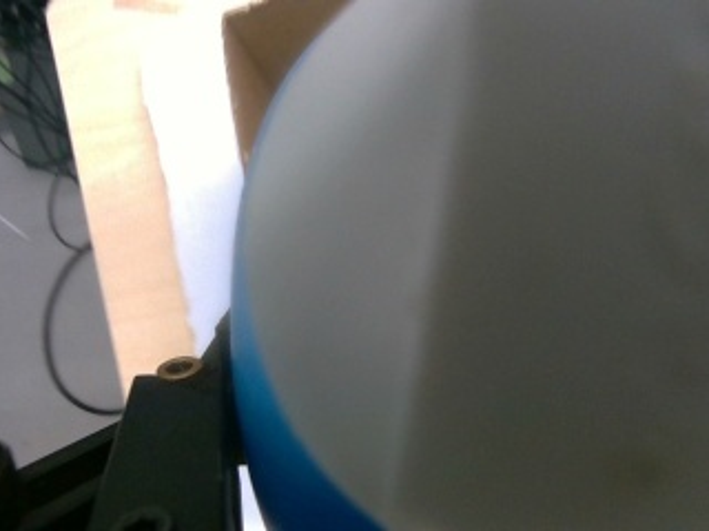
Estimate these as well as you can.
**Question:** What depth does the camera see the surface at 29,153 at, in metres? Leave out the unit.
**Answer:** 1.322

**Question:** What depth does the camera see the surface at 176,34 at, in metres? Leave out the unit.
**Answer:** 0.415

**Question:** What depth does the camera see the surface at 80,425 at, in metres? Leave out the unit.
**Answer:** 1.266

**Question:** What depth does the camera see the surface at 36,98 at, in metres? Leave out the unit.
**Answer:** 1.307

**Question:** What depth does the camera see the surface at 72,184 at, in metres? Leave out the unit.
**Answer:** 1.317

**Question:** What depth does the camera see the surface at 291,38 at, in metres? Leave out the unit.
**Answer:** 0.262

